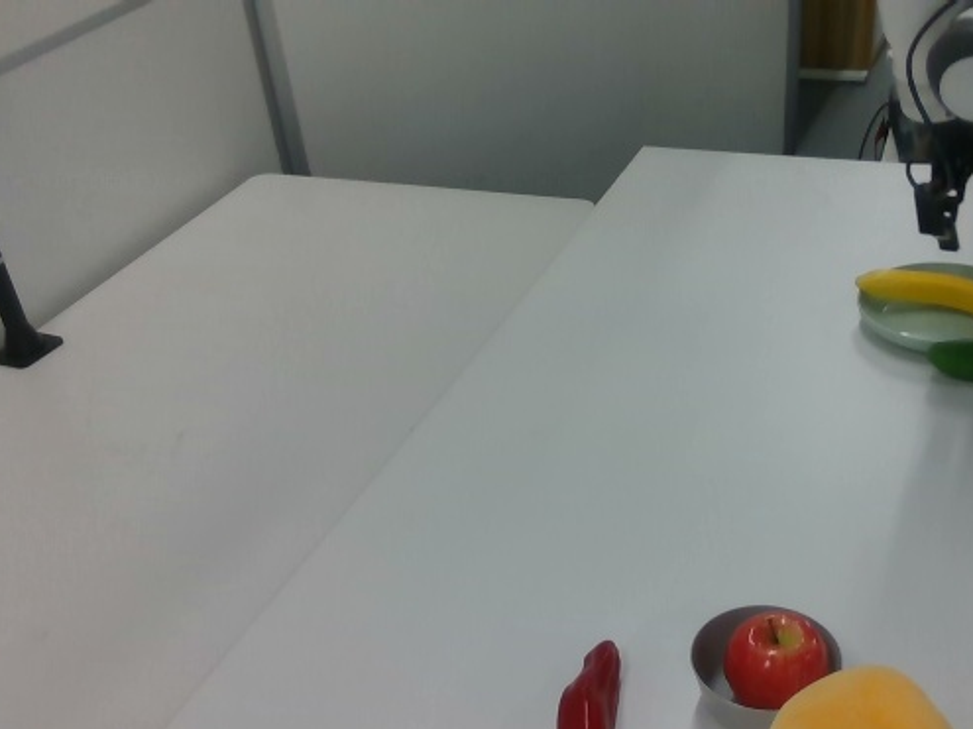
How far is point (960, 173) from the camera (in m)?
1.26
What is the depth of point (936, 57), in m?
1.05
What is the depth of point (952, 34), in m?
1.04
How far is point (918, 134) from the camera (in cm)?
123.4
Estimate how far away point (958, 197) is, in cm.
126.7
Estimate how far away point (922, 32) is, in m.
1.12
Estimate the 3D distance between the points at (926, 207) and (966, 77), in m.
0.24
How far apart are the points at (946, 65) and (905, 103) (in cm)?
16.2
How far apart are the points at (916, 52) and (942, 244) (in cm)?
24.2
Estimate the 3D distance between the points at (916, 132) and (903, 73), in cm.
8.0
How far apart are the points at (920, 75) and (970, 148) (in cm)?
10.9
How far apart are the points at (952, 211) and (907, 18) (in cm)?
23.6
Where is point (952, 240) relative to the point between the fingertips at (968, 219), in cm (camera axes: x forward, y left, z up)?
-3.2, 2.8, -3.0
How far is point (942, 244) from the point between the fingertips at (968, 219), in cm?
5.6
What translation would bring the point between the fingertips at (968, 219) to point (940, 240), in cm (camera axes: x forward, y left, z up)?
-3.2, 4.1, -3.0
